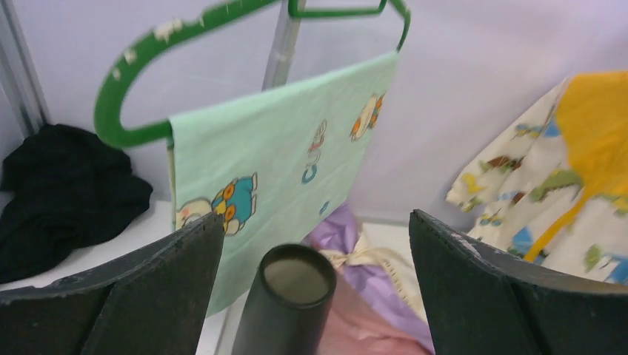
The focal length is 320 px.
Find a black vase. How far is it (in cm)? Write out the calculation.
Pixel: (291, 295)
Edge pixels: (249, 294), (326, 317)
Size in pixels = sqrt((326 - 249)^2 + (317 - 294)^2) = 80 px
Physical size ≈ 7.2 cm
Depth = focal length * physical size / size in pixels = 320 * 7.2 / 80 = 28.8 cm
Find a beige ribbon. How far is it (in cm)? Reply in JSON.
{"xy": [367, 255], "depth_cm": 52.7}
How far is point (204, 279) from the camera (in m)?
0.123
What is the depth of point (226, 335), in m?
0.424
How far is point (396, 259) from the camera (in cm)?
54.5
